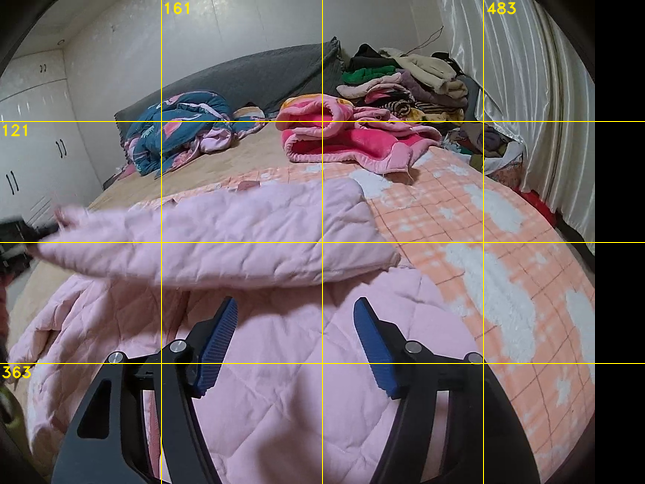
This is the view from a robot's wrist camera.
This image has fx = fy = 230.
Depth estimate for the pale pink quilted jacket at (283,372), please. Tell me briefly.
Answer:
Around 0.154 meters.
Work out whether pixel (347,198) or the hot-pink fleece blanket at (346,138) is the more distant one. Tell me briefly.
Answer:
the hot-pink fleece blanket at (346,138)
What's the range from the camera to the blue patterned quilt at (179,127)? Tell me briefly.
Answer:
About 0.938 meters.
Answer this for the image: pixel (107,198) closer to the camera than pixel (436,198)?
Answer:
No.
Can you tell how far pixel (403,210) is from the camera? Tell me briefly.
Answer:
Close to 0.333 meters.
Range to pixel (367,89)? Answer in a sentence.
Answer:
It's roughly 1.167 meters from the lens.
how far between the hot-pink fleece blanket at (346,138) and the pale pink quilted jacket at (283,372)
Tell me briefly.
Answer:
About 0.592 meters, straight-line.
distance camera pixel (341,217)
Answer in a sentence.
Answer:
The camera is 0.208 meters from pixel (341,217).
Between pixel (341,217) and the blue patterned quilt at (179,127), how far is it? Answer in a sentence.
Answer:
It's about 1.127 meters.
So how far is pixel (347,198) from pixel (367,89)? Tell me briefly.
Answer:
1.399 meters or so.
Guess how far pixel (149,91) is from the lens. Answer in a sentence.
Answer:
The camera is 1.510 meters from pixel (149,91).
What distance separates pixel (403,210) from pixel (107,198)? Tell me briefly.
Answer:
Somewhere around 1.521 meters.
